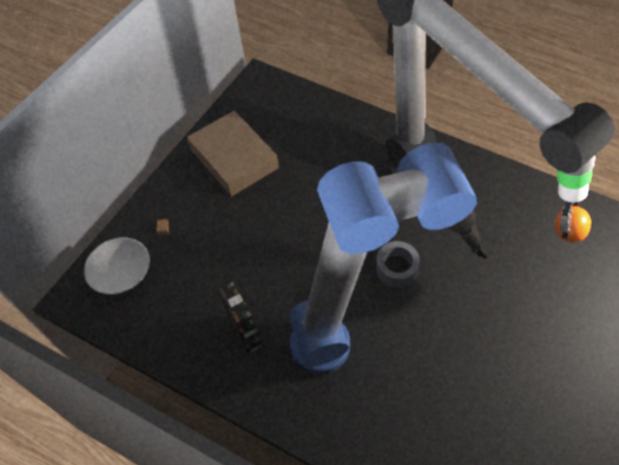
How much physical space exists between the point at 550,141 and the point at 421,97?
18.38 inches

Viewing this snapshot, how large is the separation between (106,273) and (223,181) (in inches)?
15.20

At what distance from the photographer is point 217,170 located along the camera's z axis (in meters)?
1.813

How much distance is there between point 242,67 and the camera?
2.183 metres

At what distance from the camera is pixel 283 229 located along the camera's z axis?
1.767 metres

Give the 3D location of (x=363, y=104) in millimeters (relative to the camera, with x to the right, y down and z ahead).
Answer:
(169, -398, 1993)

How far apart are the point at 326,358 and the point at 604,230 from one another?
2.772ft

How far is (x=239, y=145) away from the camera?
6.088 ft

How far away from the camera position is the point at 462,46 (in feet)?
4.229

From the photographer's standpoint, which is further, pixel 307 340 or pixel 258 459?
pixel 258 459

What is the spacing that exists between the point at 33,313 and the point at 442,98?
187.7 cm

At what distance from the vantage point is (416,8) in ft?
4.409

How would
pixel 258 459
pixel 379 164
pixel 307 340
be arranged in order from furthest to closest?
pixel 258 459 → pixel 379 164 → pixel 307 340

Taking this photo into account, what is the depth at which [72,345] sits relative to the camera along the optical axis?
1991mm

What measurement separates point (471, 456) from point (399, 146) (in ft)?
2.586

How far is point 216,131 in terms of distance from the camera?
1.888m

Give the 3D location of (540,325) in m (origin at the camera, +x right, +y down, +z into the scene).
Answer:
(0.574, 0.230, 1.575)

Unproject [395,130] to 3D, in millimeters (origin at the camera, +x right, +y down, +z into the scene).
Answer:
(260, -308, 1931)

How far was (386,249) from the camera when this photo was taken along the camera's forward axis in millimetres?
1660

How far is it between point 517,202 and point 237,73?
101.5cm

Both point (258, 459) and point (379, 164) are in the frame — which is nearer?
point (379, 164)

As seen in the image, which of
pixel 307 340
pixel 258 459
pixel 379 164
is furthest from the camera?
pixel 258 459
